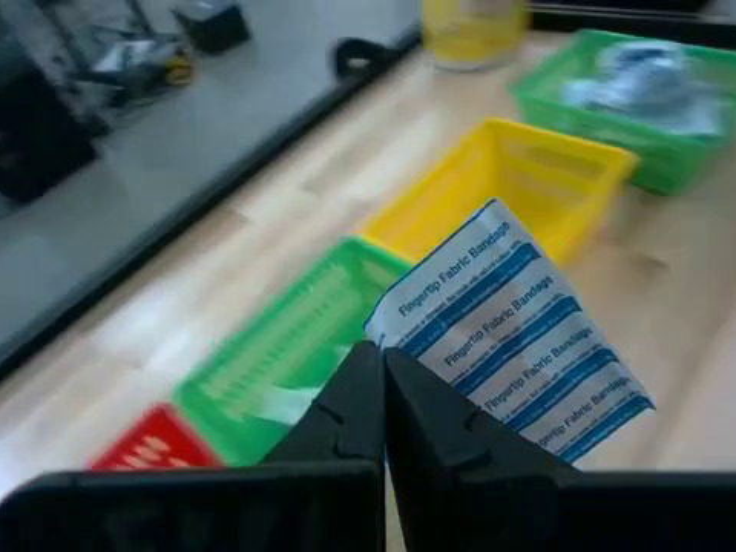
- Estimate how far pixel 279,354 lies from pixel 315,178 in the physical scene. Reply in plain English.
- I get 21.8cm.
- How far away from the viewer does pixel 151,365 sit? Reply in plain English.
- Approximately 37.0cm.
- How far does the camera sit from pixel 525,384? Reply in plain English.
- 11.8cm, roughly.
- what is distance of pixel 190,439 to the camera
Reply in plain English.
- That's 26.2cm.
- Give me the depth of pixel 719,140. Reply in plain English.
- About 33.7cm from the camera.
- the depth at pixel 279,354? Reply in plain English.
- It's 32.2cm away.
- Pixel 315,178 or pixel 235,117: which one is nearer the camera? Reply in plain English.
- The closer one is pixel 315,178.
